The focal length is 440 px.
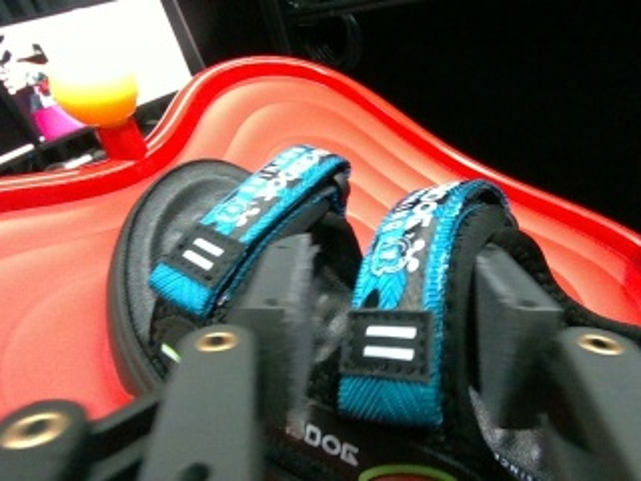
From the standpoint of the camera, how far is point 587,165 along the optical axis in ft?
3.99

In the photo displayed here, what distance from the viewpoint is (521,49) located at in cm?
115.1

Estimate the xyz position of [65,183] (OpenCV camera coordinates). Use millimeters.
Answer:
(-104, -23, 183)

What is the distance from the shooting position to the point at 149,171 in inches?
7.85

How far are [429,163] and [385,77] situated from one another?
130.2 cm

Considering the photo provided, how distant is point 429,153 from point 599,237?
104mm

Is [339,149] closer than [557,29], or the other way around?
[339,149]

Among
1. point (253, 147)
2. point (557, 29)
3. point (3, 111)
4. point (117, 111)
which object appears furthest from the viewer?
point (3, 111)

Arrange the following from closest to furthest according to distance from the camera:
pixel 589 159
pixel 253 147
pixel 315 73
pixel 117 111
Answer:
pixel 117 111 < pixel 253 147 < pixel 315 73 < pixel 589 159

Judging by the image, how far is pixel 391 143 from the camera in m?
0.26

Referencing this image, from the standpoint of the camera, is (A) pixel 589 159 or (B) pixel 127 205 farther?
(A) pixel 589 159

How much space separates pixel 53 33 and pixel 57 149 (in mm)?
420

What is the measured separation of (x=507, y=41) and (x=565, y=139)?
1.063 feet

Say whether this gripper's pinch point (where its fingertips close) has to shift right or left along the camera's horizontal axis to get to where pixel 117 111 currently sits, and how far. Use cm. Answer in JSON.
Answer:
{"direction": "left", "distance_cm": 9.7}

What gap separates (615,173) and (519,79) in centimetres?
38.1

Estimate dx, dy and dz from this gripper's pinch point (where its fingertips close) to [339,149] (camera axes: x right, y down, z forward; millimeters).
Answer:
(-5, -58, 130)

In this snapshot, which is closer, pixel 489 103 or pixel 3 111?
pixel 489 103

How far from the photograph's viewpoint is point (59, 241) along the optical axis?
0.17 metres

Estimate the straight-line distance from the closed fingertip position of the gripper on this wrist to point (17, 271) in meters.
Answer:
0.14

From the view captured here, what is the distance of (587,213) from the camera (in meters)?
0.24

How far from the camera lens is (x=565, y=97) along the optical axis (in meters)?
1.16

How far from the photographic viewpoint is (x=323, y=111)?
0.858 feet

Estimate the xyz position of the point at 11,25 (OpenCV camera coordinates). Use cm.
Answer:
(-105.2, -73.4, 152.9)

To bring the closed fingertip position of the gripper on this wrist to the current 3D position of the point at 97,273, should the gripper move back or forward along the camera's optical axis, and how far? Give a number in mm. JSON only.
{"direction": "forward", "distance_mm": 55}

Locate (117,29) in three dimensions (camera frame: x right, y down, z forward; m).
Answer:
(-0.775, -0.809, 1.695)

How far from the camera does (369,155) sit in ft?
0.81
